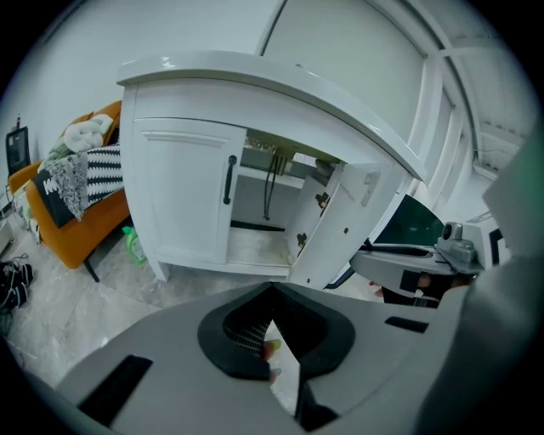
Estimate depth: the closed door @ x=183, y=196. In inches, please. ~11.8 inches
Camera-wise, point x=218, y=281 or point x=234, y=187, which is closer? Point x=234, y=187
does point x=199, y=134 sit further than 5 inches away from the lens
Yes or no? Yes
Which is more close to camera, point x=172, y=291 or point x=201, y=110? Point x=201, y=110
